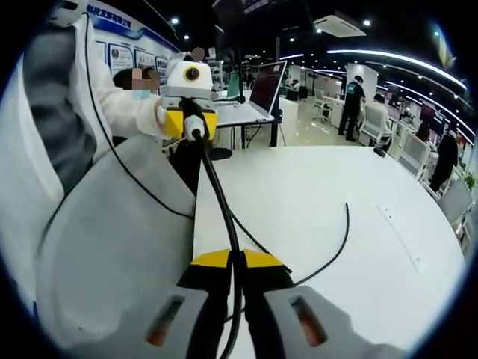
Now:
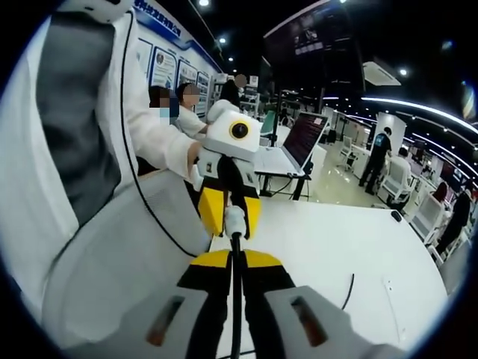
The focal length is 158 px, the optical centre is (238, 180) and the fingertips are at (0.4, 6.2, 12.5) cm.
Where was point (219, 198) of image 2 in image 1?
[178, 116]
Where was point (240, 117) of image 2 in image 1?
[191, 64]
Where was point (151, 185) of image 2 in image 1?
[126, 148]
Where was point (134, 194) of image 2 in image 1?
[111, 158]
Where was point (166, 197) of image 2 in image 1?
[143, 158]
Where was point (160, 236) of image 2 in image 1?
[143, 197]
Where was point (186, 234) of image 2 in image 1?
[168, 192]
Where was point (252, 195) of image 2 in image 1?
[210, 112]
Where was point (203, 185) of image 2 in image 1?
[166, 111]
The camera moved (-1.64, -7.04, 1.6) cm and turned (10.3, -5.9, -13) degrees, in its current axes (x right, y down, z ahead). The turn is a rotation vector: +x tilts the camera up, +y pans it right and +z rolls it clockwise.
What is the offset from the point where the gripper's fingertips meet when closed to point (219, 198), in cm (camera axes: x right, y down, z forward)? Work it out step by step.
Same point in image 1: (178, 116)
Lens distortion: too large to triangulate
Estimated depth: about 15.2 cm
Right of the camera = (x - centre x) * depth / focal length = (219 - 238) * 15.2 / 158 = -1.8 cm
Down from the camera = (y - centre y) * depth / focal length = (198 - 180) * 15.2 / 158 = 1.7 cm
From the fingertips = (right, down, depth) - fingertips = (-1.8, 1.7, 15.2) - (0.4, 6.2, 12.5) = (-2.2, -4.5, 2.7) cm
Between the fingers? no
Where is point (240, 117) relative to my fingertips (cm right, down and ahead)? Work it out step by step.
Same point in image 1: (191, 64)
Lens distortion: too large to triangulate
Estimated depth: about 20.0 cm
Right of the camera: about 0.2 cm
Down from the camera: about -8.4 cm
From the fingertips = (right, down, depth) - fingertips = (0.2, -8.4, 20.0) - (0.4, 6.2, 12.5) = (-0.2, -14.6, 7.5) cm
Between the fingers? no
